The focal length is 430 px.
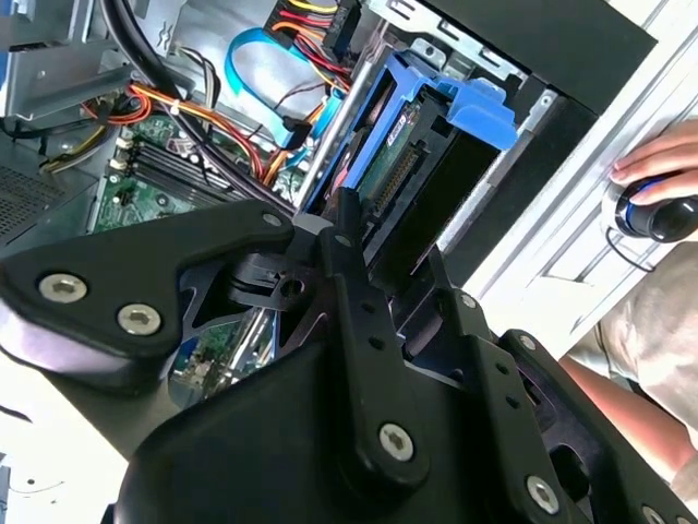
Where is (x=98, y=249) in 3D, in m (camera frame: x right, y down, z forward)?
(-0.044, -0.002, 0.076)

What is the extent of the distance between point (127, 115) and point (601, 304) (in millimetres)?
487

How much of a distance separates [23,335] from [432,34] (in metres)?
0.184

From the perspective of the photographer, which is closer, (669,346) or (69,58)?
(69,58)

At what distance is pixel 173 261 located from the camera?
3.22 inches

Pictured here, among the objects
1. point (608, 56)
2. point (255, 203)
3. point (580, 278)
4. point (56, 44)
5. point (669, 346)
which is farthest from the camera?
point (669, 346)

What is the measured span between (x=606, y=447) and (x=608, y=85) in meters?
0.165

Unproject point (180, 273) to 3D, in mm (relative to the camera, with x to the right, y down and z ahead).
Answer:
(-32, 3, 81)

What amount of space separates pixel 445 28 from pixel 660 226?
294mm

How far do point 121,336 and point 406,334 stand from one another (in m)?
0.087

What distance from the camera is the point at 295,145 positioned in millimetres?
188

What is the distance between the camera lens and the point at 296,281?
4.46 inches

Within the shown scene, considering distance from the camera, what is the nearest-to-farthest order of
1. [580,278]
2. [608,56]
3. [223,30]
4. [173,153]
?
[608,56] < [223,30] < [173,153] < [580,278]

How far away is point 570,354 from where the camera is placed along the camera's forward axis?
74.7 centimetres

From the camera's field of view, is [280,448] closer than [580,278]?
Yes

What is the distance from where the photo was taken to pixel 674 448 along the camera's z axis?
0.609m

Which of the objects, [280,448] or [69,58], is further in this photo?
[69,58]

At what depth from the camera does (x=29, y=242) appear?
0.313 metres

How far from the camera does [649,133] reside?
0.372 m

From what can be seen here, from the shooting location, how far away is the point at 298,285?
113mm

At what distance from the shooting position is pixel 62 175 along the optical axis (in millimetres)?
368

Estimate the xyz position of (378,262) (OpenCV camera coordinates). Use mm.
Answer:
(10, 1, 135)

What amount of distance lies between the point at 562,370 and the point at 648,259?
40.7cm
